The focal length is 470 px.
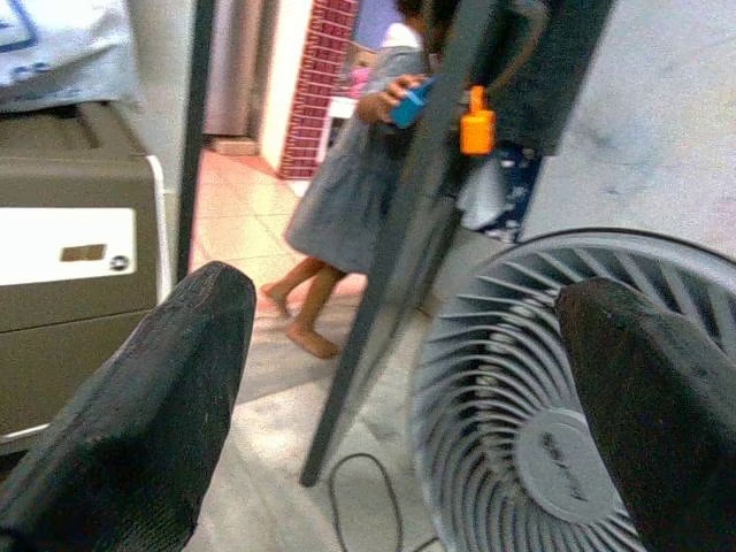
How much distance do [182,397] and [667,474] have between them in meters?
0.07

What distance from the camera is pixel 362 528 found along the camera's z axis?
0.92 meters

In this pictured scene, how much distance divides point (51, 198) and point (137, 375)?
12.71 inches

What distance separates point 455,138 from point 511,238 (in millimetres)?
290

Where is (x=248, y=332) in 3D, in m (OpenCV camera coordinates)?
(-0.025, 0.013, 0.098)

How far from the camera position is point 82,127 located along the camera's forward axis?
415 millimetres

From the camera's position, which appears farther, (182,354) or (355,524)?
(355,524)

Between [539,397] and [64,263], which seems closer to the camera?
[539,397]

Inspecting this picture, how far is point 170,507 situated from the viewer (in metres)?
0.07

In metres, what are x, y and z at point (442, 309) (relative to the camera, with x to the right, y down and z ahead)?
(0.053, 0.027, 0.329)

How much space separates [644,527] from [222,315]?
7.5cm

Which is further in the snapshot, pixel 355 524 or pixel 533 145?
pixel 355 524

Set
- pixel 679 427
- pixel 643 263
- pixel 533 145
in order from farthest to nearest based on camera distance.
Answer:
pixel 533 145 → pixel 643 263 → pixel 679 427

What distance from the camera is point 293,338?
1258 millimetres

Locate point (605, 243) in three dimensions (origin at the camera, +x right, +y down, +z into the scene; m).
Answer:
(0.127, -0.015, 0.248)

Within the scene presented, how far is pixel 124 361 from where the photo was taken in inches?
2.50

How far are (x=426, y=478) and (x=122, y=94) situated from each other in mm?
441

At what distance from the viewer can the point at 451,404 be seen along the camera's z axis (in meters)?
0.34

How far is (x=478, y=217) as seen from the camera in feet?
2.89

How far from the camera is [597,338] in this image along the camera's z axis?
0.09 m

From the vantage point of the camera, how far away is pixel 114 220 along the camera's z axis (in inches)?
13.63

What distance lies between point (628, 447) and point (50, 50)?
47.0 centimetres

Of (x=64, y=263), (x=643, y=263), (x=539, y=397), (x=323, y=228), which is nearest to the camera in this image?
(x=643, y=263)
